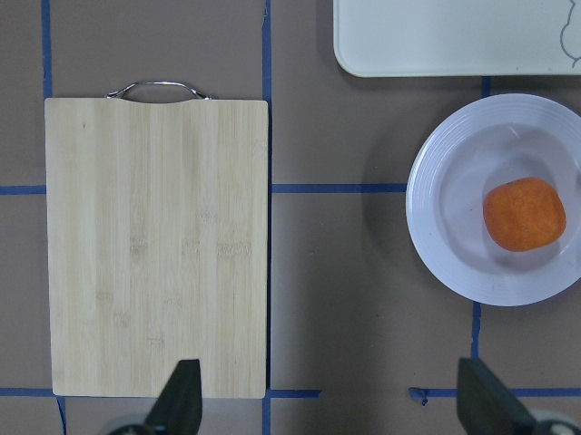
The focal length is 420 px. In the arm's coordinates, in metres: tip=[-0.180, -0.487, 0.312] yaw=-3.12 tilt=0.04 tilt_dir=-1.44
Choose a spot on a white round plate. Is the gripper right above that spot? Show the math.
White round plate: pixel (501, 140)
Going straight down, the gripper lands at: (305, 250)
Gap right in the image ≈ 0.210 m
Gap up in the image ≈ 0.119 m
Image right, in the arm's axes = (cos(yaw), sin(yaw)) = (cos(-3.12), sin(-3.12)) = (-1.000, -0.022)
Image up, in the arm's axes = (-sin(yaw), cos(yaw)) = (0.022, -1.000)
Move = gap right × image right + gap up × image up = 0.210 × (-1.000, -0.022) + 0.119 × (0.022, -1.000) = (-0.207, -0.124) m
New position = tip + move = (-0.180, -0.487) + (-0.207, -0.124) = (-0.387, -0.611) m
Length of the move = √((-0.207)² + (-0.124)²) = 0.241 m
Lined up (within 0.02 m)? 0.241 ≥ 0.02, so no
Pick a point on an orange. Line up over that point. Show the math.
Orange: pixel (525, 219)
Going straight down, the gripper lands at: (305, 250)
Gap right in the image ≈ 0.209 m
Gap up in the image ≈ 0.036 m
Image right, in the arm's axes = (cos(yaw), sin(yaw)) = (cos(-3.12), sin(-3.12)) = (-1.000, -0.022)
Image up, in the arm's axes = (-sin(yaw), cos(yaw)) = (0.022, -1.000)
Move = gap right × image right + gap up × image up = 0.209 × (-1.000, -0.022) + 0.036 × (0.022, -1.000) = (-0.208, -0.041) m
New position = tip + move = (-0.180, -0.487) + (-0.208, -0.041) = (-0.388, -0.528) m
Length of the move = √((-0.208)² + (-0.041)²) = 0.212 m
Lined up before the move (within 0.02 m)? 0.212 ≥ 0.02, so no
